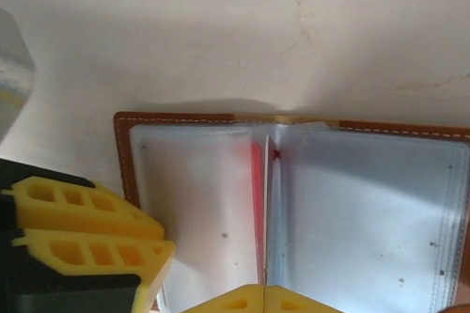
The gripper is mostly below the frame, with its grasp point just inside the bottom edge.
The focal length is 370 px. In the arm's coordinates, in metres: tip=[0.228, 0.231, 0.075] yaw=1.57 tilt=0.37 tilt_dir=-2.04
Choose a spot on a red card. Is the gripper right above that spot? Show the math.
Red card: pixel (258, 191)
Spot straight below the gripper: (310, 223)
Offset right in the picture ≈ -0.021 m
Offset up in the picture ≈ 0.010 m
Picture right, in the arm's axes = (cos(yaw), sin(yaw)) = (cos(1.57), sin(1.57)) = (0.001, 1.000)
Picture up, in the arm's axes = (-sin(yaw), cos(yaw)) = (-1.000, 0.001)
Move = offset right × picture right + offset up × picture up = -0.021 × (0.001, 1.000) + 0.010 × (-1.000, 0.001) = (-0.010, -0.021) m
Target = tip + move = (0.228, 0.231) + (-0.010, -0.021) = (0.218, 0.210) m
Distance to move = √((-0.010)² + (-0.021)²) = 0.023 m
Lined up (within 0.02 m)? 0.023 ≥ 0.02, so no
